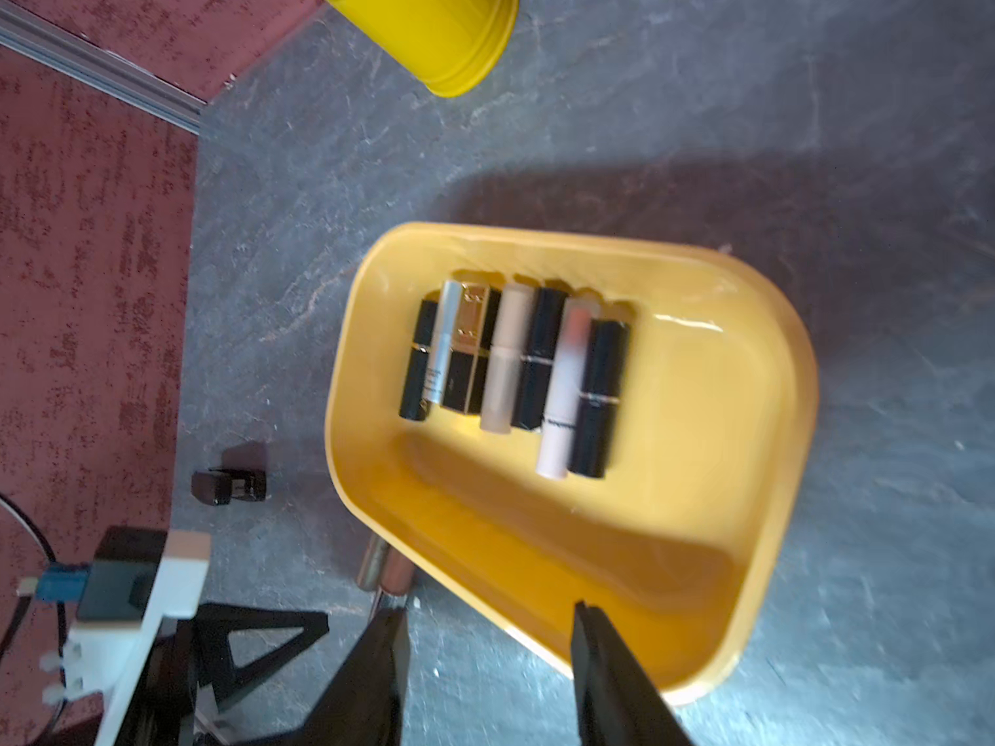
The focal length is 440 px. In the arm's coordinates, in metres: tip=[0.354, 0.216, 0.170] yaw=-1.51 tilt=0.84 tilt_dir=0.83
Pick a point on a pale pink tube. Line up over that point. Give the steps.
Pale pink tube: at (562, 387)
Going straight down, the gripper lands at: (679, 525)
Offset right in the picture ≈ -0.052 m
Offset up in the picture ≈ 0.064 m
Picture right, in the arm's axes = (cos(yaw), sin(yaw)) = (cos(-1.51), sin(-1.51)) = (0.061, -0.998)
Picture up, in the arm's axes = (-sin(yaw), cos(yaw)) = (0.998, 0.061)
Move = offset right · picture right + offset up · picture up = -0.052 · (0.061, -0.998) + 0.064 · (0.998, 0.061) = (0.061, 0.056) m
Goal = tip + move = (0.354, 0.216) + (0.061, 0.056) = (0.415, 0.272) m
Length of the move = √(0.061² + 0.056²) = 0.083 m
Already lined up (within 0.02 m)? 0.083 ≥ 0.02, so no
